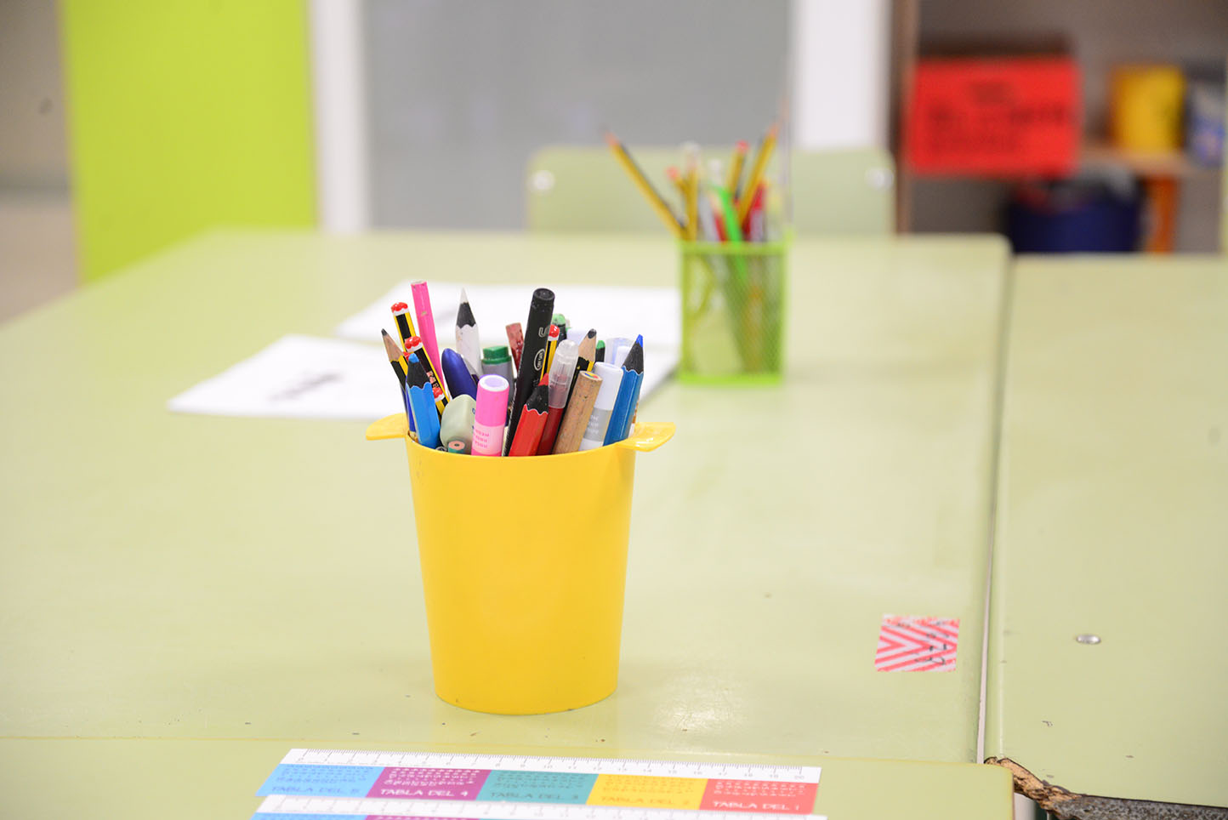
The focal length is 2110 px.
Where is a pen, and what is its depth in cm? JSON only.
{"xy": [531, 352], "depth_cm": 93.5}
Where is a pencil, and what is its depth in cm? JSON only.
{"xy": [645, 185], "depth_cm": 140.9}
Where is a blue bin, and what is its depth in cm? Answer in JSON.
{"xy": [1073, 218], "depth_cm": 314.8}
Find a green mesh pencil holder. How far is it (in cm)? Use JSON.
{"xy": [733, 312], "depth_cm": 142.1}
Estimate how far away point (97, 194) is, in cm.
302.2
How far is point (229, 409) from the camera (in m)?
1.378
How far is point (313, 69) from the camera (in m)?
3.079
